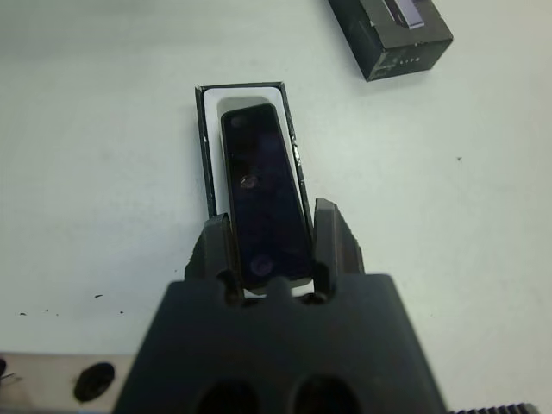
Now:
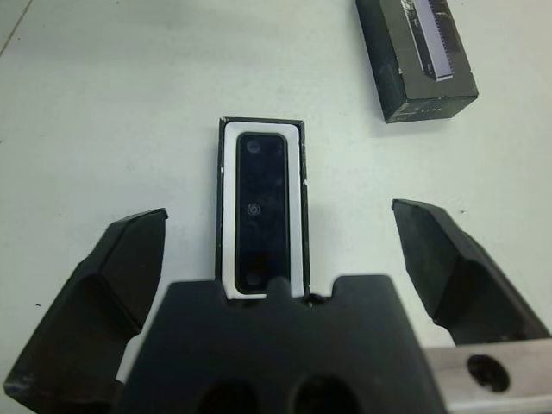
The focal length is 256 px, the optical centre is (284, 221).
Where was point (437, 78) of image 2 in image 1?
[410, 26]
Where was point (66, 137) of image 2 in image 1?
[36, 136]
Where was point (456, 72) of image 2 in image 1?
[427, 19]
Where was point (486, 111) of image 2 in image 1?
[462, 60]
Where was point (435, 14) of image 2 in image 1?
out of view
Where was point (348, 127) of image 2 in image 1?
[329, 89]
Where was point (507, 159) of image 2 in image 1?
[492, 103]
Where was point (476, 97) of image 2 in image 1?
[451, 40]
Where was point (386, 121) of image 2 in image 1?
[367, 79]
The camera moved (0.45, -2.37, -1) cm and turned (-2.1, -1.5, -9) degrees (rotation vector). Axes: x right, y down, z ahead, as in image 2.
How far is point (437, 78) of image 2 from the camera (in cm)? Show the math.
Match in image 1: (410, 26)
Lens distortion: small
Corrected for the turn = (410, 26) rotated by (2.1, 1.5, 9) degrees = (453, 32)
Disparity in y = 32 − 78 = -46 px
Pixels from centre = 32 − 221 = -189 px
Depth = (focal length × move down − pixels from centre × move ahead) ÷ disparity = (256 × (-2.37) − (-189) × (-1)) ÷ (-46) = (-606.72 − 189) ÷ (-46) = -795.72 ÷ (-46) = 17.3 cm
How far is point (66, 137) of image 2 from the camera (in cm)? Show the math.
Match in image 1: (36, 136)
Lens distortion: too large to triangulate
Estimated depth ≈ 15.3 cm
